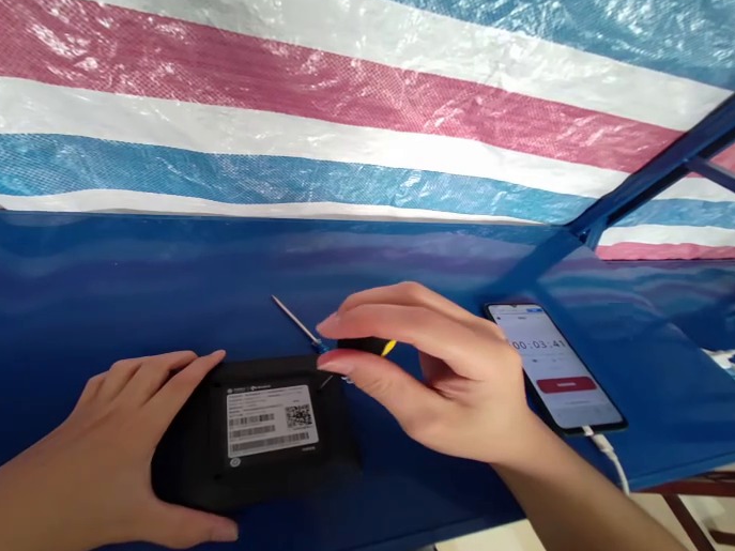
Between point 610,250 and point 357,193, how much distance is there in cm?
59.0

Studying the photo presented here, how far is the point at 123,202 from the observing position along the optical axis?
350 mm

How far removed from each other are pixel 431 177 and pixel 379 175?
7.6cm

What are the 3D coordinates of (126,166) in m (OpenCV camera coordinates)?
(-0.251, -0.150, 0.324)

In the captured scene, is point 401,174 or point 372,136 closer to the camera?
point 372,136

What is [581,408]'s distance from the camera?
1.022 ft

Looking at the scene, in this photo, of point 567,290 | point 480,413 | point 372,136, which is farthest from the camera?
point 567,290

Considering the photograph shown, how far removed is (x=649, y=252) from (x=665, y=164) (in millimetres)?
450

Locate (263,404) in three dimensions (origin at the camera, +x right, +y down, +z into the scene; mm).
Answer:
(-72, 117, 227)

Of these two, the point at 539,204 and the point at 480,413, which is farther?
the point at 539,204

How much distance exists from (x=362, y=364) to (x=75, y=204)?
39.6 centimetres

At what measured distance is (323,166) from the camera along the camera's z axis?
1.317 feet

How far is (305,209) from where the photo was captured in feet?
1.439

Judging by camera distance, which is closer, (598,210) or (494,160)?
(494,160)

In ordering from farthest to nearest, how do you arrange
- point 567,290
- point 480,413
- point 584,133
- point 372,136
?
1. point 567,290
2. point 584,133
3. point 372,136
4. point 480,413

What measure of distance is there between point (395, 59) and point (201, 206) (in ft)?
0.936

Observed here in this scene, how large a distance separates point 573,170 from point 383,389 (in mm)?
501

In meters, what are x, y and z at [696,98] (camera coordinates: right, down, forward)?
(0.357, -0.256, 0.401)

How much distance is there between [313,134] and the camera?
1.194 ft

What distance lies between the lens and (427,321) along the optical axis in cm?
12.5

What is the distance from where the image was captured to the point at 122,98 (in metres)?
0.268

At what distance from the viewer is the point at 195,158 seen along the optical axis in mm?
331

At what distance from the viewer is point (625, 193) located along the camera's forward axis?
512 mm
